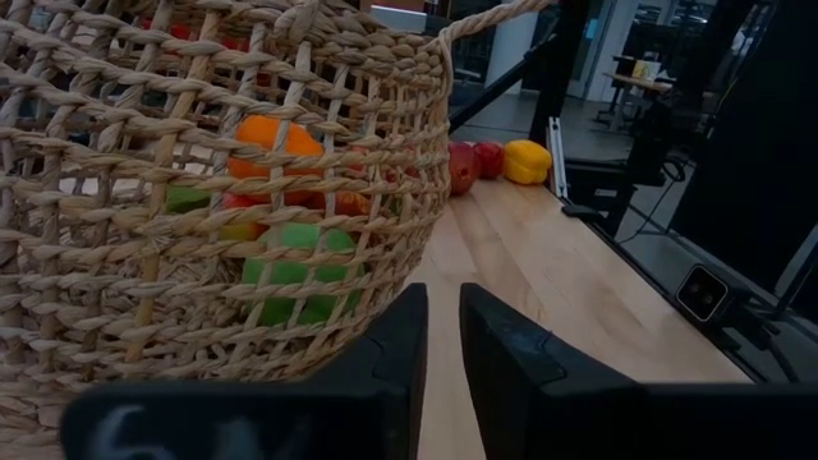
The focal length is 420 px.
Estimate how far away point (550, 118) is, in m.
0.74
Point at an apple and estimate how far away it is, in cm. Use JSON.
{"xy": [464, 168], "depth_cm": 62.9}
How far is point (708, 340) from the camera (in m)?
0.37
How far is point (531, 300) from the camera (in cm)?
40.2
